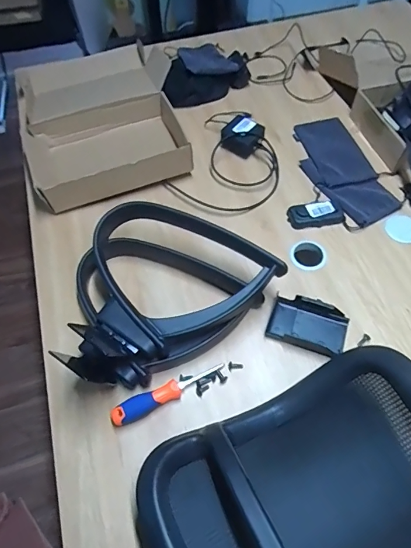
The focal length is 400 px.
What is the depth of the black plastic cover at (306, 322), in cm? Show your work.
Edge pixels: (272, 311), (346, 336)
True size parallel to the image plane ≈ 12.9 cm
Size in the image = √((346 − 272)² + (336 − 311)²) = 78 px
Depth = focal length × true size ÷ size in the image = 400 × 12.9 ÷ 78 = 66.2 cm
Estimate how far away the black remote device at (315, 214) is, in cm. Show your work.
Edge pixels: (287, 220), (341, 210)
True size parallel to the image plane ≈ 10.8 cm
Size in the image = √((341 − 287)² + (220 − 210)²) = 55 px
Depth = focal length × true size ÷ size in the image = 400 × 10.8 ÷ 55 = 78.5 cm
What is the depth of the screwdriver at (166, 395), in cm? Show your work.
Edge pixels: (111, 421), (224, 364)
True size parallel to the image plane ≈ 19.4 cm
Size in the image = √((224 − 111)² + (421 − 364)²) = 127 px
Depth = focal length × true size ÷ size in the image = 400 × 19.4 ÷ 127 = 61.1 cm
